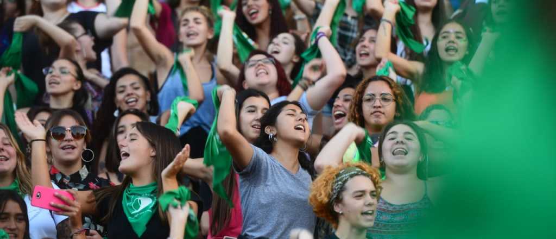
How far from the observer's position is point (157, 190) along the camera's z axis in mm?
12419

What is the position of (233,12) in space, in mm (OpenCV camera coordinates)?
(-372, -902, 17911)

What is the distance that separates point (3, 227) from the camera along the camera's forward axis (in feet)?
40.5

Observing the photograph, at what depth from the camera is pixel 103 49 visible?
18.4 m

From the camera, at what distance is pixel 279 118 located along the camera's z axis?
42.4ft

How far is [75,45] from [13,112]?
5.34ft

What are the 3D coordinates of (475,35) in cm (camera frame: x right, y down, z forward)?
(149, -64, 1605)

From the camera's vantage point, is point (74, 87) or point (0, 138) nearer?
point (0, 138)

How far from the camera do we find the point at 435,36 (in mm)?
16419

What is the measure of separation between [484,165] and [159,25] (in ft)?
39.3

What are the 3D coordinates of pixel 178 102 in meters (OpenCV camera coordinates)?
(-0.70, -0.12, 14.96)

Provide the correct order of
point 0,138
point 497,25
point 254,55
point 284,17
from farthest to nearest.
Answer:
point 284,17, point 254,55, point 0,138, point 497,25

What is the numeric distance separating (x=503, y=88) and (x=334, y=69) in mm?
7290

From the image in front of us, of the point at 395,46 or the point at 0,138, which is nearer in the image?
the point at 0,138

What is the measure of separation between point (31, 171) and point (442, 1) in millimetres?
5793

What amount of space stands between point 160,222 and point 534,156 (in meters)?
4.70

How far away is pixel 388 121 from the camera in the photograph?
14206 mm

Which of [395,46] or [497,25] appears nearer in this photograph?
[497,25]

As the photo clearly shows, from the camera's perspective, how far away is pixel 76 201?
40.6ft

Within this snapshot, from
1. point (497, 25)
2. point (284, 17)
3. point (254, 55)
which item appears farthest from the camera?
point (284, 17)

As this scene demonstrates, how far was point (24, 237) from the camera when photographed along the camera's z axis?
12388mm

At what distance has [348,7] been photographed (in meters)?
18.7

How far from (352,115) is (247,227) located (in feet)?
8.35
